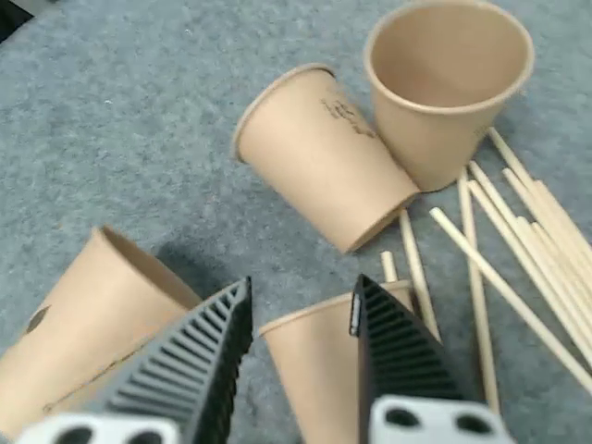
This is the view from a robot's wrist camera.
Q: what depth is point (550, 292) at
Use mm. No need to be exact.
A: 225 mm
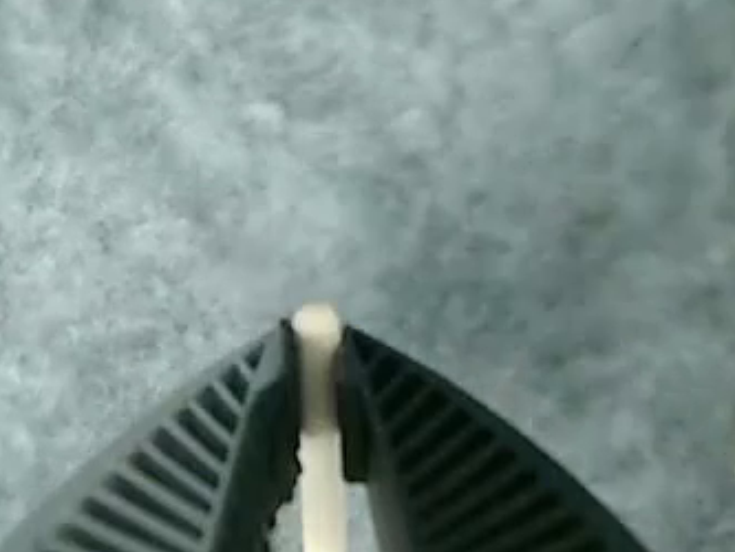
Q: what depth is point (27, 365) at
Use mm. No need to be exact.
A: 158 mm
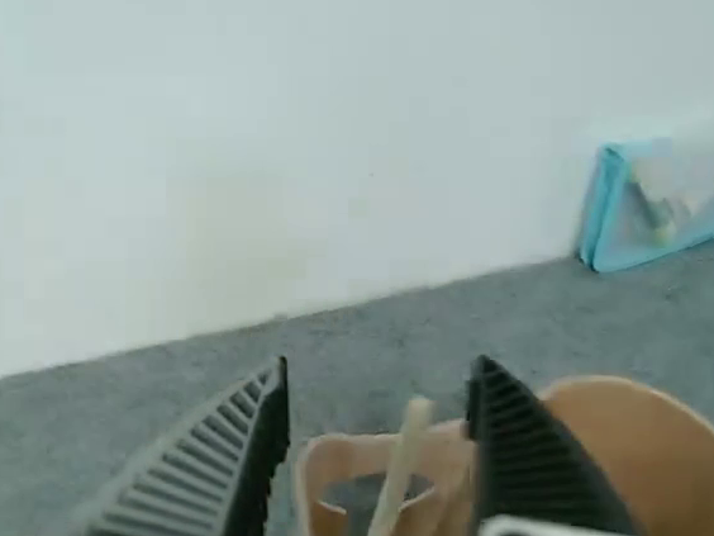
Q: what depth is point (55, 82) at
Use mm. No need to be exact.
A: 286 mm
